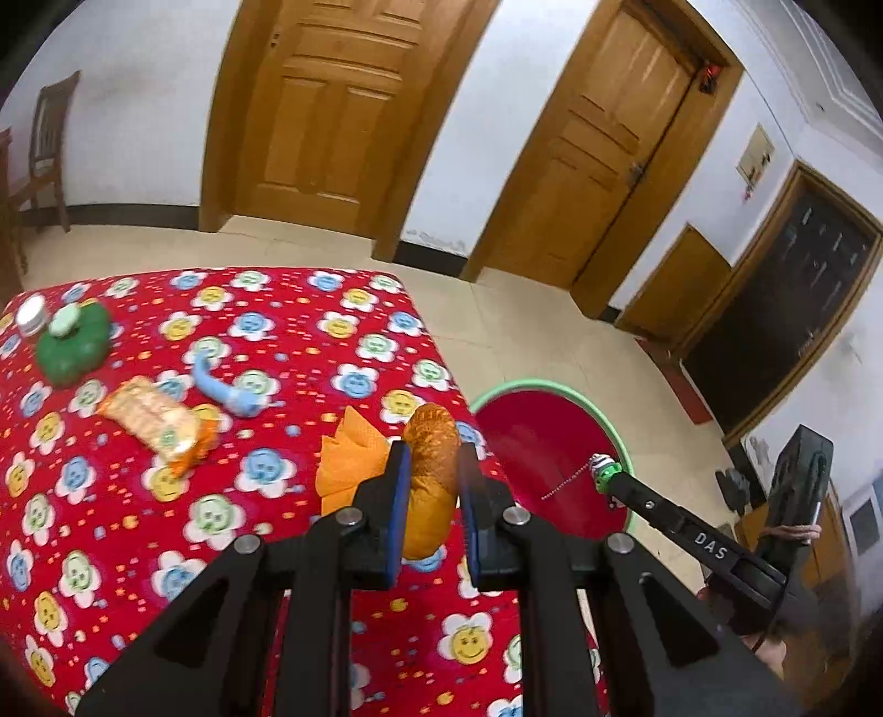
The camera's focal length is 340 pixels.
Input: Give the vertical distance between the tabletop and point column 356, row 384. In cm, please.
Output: 0.0 cm
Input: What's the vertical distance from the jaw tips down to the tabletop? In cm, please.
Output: 10.9 cm
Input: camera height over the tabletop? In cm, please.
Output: 21.8 cm
